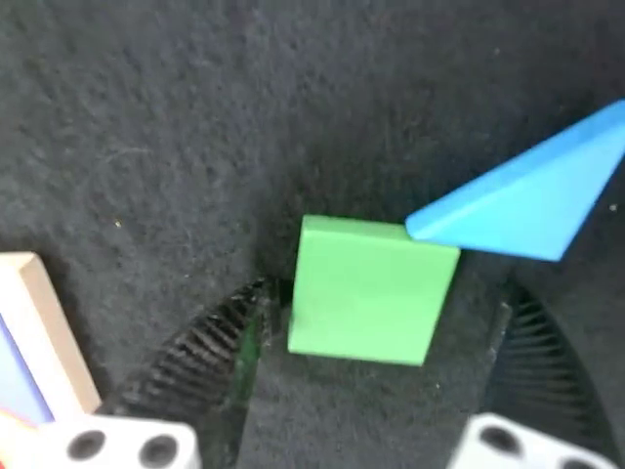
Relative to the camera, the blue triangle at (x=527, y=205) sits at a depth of 4 in.
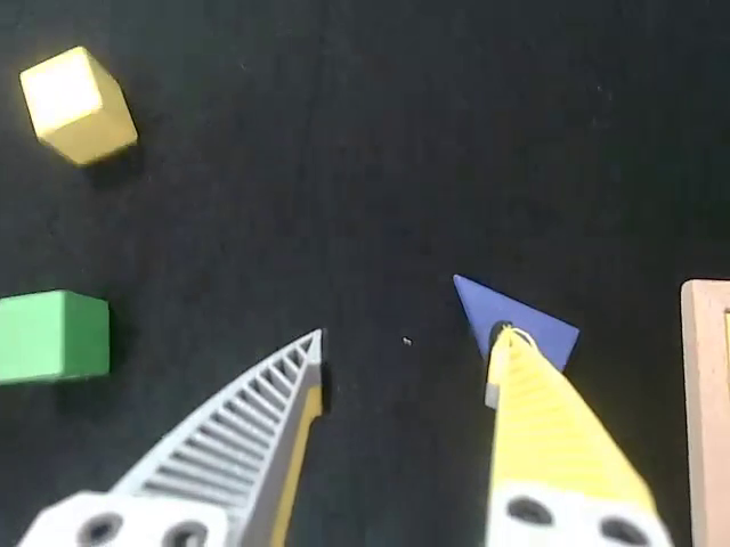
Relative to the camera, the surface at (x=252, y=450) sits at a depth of 4 in.
